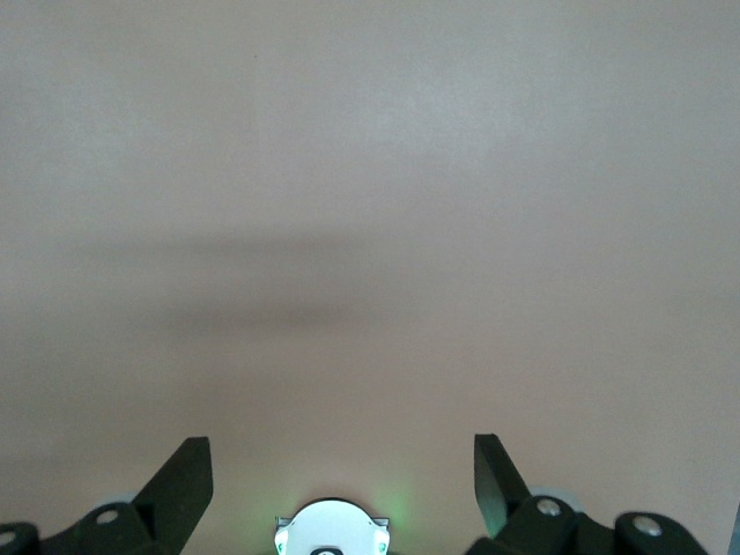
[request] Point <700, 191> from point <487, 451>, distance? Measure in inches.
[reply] The distance is about 25.9 in.
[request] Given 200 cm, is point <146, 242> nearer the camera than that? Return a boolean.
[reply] True
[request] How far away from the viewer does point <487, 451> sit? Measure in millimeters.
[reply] Estimated at 136 mm.
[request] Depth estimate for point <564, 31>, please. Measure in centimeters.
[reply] Approximately 56.1 cm.
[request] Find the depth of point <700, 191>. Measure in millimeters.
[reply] It's 612 mm away.
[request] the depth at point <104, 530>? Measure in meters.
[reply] I'd estimate 0.099 m.
